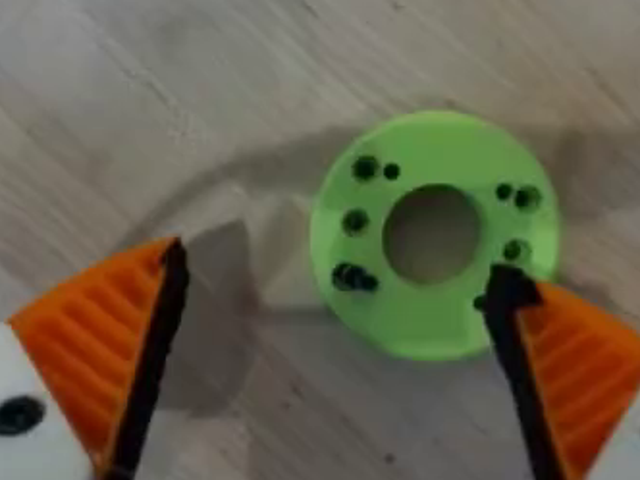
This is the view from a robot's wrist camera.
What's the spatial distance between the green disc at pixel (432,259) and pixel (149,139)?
11.4 cm
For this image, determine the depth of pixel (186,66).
26.1 cm
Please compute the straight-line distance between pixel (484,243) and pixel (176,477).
14.6 cm
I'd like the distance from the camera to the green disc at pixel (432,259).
26.1 cm
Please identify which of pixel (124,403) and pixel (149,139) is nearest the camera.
pixel (124,403)
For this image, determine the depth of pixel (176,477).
27.2 cm
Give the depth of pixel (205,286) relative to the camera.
26.6 cm
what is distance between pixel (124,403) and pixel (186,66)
14.3 cm
